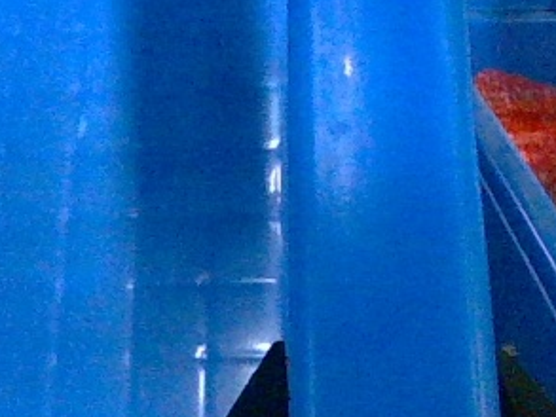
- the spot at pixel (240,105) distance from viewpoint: 10 inches
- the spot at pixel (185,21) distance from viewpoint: 10 inches
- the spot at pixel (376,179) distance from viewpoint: 3 inches
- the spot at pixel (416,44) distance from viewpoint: 3 inches
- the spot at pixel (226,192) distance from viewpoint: 9 inches
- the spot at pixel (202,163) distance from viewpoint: 10 inches
